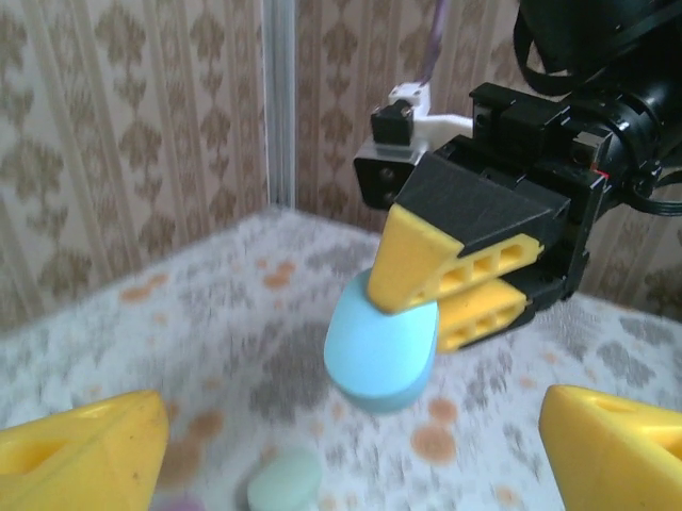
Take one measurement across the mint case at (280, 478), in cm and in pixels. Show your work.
Actual size: about 5.2 cm
Endpoints: (250, 478), (321, 478)
Apparent size = 321 - 250 = 71 px
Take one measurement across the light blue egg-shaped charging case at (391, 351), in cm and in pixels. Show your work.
Actual size: about 4.2 cm
Endpoints: (330, 320), (429, 370)
Apparent size = sqrt((429 - 330)^2 + (370 - 320)^2) = 111 px
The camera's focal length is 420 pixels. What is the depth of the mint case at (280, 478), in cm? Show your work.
Distance from the camera = focal length * actual size / apparent size = 420 * 5.2 / 71 = 30.8 cm
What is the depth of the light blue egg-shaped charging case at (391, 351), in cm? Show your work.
Distance from the camera = focal length * actual size / apparent size = 420 * 4.2 / 111 = 15.9 cm
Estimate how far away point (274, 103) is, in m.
0.768
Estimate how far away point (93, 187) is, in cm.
53.1
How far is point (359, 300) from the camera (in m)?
0.164
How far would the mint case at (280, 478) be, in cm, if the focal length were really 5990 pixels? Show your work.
Distance from the camera = focal length * actual size / apparent size = 5990 * 5.2 / 71 = 438.7 cm
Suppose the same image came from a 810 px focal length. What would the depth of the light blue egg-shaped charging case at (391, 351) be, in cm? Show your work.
Distance from the camera = focal length * actual size / apparent size = 810 * 4.2 / 111 = 30.6 cm
